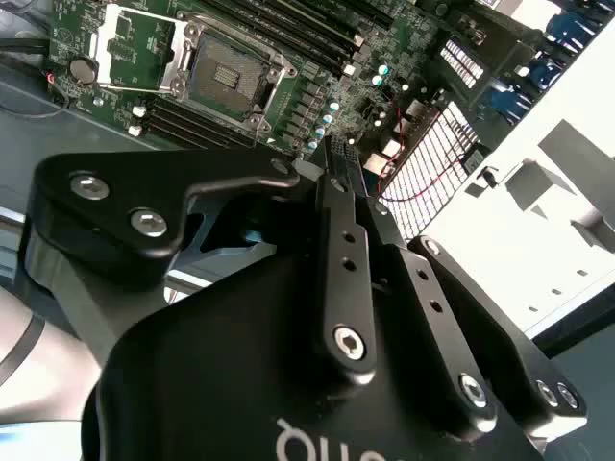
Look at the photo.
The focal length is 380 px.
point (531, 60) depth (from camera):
8 inches.
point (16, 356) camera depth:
15 inches.
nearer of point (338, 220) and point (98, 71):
Point (338, 220).
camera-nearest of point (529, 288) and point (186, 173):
Point (186, 173).
